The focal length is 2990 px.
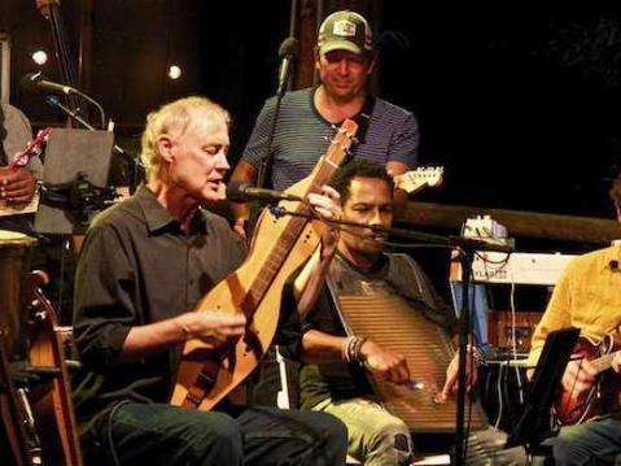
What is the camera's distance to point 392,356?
10.8 metres

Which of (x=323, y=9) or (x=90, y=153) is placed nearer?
(x=90, y=153)

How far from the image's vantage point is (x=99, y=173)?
494 inches

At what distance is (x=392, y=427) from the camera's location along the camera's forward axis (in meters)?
10.7

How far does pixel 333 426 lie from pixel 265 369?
1396mm

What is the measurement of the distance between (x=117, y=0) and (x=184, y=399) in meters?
10.7

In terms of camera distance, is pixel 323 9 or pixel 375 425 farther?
pixel 323 9

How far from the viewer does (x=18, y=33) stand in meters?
18.8

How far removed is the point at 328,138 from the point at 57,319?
1859 mm

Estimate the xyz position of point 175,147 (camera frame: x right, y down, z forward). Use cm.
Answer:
(-45, -29, 998)

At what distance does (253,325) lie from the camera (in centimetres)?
985

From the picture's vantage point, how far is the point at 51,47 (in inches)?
748

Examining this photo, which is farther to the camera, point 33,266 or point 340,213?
point 33,266

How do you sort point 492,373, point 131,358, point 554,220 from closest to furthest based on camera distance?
1. point 131,358
2. point 492,373
3. point 554,220

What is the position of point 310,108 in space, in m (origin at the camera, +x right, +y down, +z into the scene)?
(0.00, -0.56, 13.39)

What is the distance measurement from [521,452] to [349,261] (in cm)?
101

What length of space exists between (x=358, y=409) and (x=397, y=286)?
0.71 metres

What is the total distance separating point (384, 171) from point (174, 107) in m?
1.70

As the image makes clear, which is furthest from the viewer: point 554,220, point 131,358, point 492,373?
point 554,220

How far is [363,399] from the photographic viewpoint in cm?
1111

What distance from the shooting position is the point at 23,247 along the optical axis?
9.43 metres

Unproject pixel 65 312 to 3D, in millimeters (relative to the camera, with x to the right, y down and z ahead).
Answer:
(-1157, 373, 14123)

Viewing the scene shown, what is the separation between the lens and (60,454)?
384 inches
